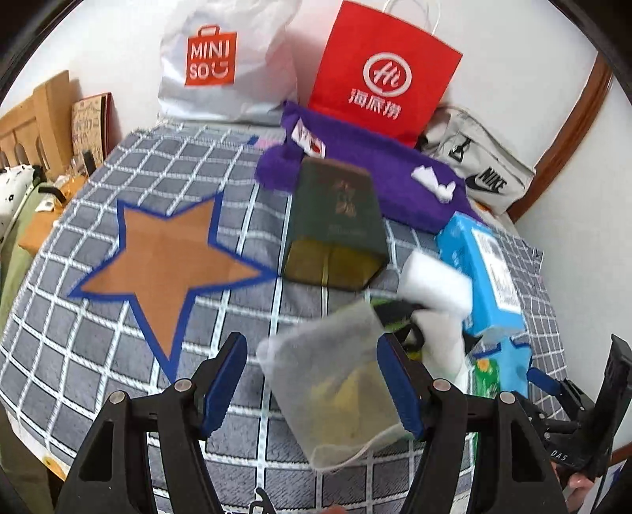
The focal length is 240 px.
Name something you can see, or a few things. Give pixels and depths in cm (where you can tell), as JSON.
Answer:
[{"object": "white sponge block", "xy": [434, 285], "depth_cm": 21.1}, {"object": "white MINISO bag", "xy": [221, 67]}, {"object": "red paper bag", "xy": [383, 75], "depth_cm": 29.8}, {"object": "translucent mesh pouch", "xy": [336, 388]}]

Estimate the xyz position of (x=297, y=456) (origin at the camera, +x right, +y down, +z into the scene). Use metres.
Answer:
(-0.010, 0.130, 0.139)

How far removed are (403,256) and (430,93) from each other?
0.325 meters

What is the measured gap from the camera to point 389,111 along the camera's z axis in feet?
1.171

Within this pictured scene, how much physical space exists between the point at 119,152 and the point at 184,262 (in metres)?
0.237

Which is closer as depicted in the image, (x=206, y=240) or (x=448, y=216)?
(x=206, y=240)

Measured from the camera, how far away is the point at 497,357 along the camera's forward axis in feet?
0.768

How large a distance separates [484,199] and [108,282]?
2.255 feet

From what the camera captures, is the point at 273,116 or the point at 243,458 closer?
the point at 243,458

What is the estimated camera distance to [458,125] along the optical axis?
0.362 m

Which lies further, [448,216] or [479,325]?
[448,216]

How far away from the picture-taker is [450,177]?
39.9 centimetres

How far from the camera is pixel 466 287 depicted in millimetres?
219

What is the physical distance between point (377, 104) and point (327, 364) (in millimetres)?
427

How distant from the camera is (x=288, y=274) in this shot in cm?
21.0

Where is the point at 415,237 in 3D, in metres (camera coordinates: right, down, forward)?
(0.140, -0.050, 0.305)

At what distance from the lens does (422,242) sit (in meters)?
0.302

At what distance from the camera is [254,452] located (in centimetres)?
13.3
